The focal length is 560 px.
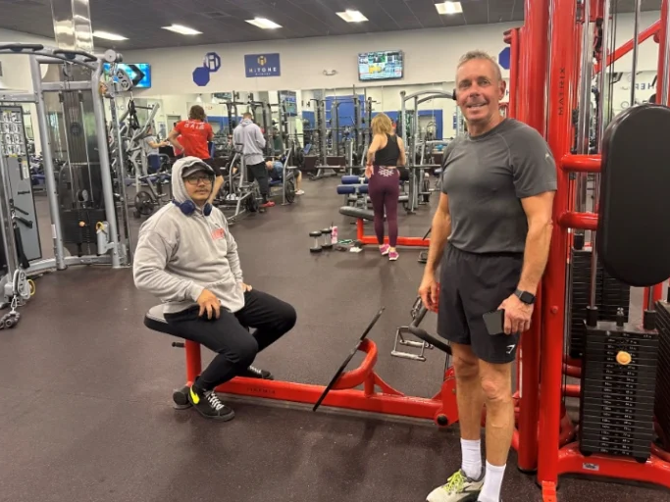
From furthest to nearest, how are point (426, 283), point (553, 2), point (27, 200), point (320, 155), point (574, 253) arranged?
point (320, 155) → point (27, 200) → point (574, 253) → point (426, 283) → point (553, 2)

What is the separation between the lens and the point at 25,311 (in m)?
4.28

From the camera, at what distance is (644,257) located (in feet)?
4.16

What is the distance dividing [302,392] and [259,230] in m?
4.85

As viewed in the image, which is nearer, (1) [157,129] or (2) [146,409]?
(2) [146,409]

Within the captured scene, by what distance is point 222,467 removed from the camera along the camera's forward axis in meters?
2.20

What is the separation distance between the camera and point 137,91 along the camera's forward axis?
1594cm

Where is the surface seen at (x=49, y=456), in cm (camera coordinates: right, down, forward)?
(-117, 84, 233)

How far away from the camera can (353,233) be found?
6.98 m

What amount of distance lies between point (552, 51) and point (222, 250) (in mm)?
1626

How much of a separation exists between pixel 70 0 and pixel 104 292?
10.1 feet

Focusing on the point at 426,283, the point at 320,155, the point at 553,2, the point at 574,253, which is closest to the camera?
the point at 553,2

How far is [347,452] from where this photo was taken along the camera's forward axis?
2257 mm

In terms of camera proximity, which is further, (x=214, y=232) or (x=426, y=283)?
(x=214, y=232)

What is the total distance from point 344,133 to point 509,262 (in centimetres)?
1236

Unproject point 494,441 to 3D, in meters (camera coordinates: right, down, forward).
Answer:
(0.51, 0.61, 1.78)

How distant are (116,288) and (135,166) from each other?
14.0ft

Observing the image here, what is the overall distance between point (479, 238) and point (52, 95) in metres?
4.85

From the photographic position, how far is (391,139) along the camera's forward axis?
16.6 ft

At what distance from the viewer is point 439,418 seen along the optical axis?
232 centimetres

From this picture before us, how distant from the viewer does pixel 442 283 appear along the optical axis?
6.03 feet

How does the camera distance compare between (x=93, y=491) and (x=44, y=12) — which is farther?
(x=44, y=12)

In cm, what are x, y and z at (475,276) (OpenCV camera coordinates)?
(43, 8, 170)
